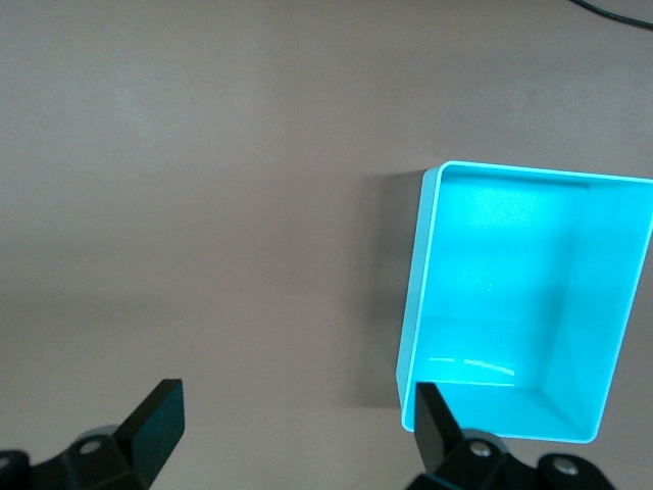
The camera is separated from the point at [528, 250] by 53.2 centimeters.
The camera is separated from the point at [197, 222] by 52.2 centimeters.
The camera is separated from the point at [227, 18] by 47.2 centimeters.
